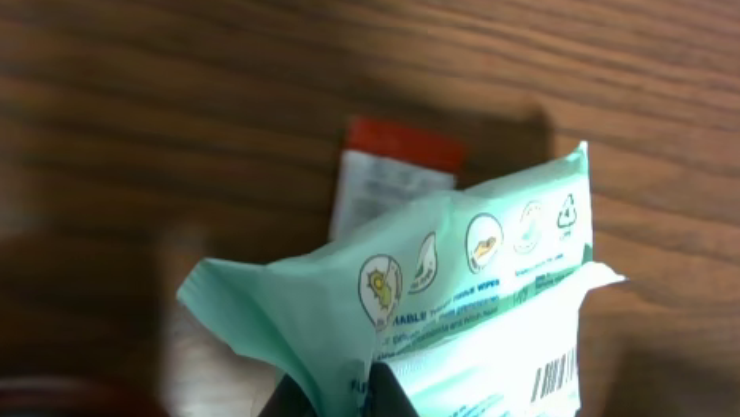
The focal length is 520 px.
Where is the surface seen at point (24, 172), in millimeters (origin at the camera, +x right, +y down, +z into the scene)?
(-80, -8, 113)

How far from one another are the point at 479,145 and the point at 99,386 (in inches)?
4.94

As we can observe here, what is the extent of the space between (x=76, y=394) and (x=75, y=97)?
0.070 meters

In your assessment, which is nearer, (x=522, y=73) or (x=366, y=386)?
(x=366, y=386)

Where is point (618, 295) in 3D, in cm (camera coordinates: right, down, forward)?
(8.8, 3.1, 18.9)

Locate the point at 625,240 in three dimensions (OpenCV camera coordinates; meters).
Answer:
(0.090, 0.011, 0.189)

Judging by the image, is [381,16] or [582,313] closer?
[381,16]

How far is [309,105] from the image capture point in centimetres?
14.0

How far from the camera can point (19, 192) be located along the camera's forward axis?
113mm

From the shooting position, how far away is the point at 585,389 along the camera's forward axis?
18.5 cm

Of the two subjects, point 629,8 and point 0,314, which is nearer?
point 0,314

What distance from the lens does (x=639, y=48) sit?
7.40 inches

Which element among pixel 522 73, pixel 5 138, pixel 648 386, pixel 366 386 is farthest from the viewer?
pixel 648 386

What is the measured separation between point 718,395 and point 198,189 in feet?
0.709

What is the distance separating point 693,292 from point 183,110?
0.196 m

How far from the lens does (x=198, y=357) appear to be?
0.429ft

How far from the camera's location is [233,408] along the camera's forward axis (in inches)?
5.32

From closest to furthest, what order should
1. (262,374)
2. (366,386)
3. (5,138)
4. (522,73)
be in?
(366,386)
(5,138)
(262,374)
(522,73)

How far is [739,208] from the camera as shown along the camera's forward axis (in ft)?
0.701

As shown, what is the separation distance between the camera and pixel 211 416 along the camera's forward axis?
5.23 inches

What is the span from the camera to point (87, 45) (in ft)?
0.385

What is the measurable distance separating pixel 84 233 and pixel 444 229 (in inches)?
3.34

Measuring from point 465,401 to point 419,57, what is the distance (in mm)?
95
